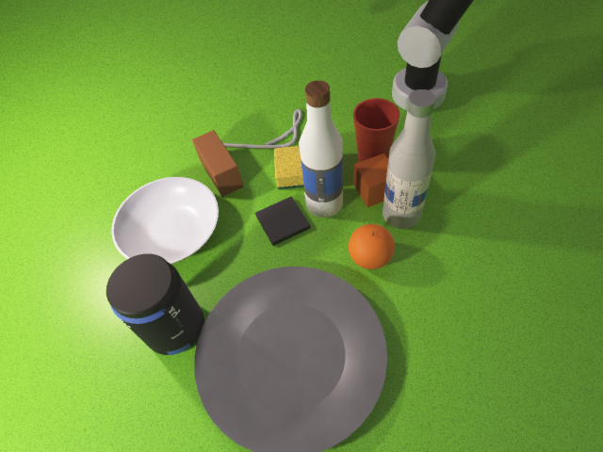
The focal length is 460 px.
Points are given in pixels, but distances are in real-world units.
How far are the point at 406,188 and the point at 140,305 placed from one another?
1.212ft

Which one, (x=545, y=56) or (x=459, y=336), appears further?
(x=545, y=56)

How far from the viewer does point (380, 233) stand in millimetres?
640

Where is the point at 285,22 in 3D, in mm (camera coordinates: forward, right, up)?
(1039, -37, 459)

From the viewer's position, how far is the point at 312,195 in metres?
0.694

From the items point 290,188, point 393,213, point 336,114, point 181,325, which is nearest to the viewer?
point 181,325

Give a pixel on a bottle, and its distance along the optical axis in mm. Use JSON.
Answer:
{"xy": [410, 164], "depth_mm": 592}

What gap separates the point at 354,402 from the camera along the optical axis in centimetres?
56.2

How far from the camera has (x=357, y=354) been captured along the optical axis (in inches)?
23.58

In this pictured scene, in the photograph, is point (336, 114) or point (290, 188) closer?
point (290, 188)

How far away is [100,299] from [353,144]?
0.483 metres

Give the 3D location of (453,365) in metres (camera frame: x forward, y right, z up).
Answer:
(0.590, 0.194, -0.179)

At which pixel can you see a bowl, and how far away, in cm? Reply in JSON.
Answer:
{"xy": [166, 219], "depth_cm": 75.1}

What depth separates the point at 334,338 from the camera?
618 millimetres

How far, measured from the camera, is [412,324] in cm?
62.5

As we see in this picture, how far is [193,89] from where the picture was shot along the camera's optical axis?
93.3cm

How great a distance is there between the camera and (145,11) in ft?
3.633

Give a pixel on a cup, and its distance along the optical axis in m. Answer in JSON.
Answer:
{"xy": [375, 119], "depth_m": 0.755}

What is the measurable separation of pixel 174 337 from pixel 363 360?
0.241m

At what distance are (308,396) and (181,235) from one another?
0.319m
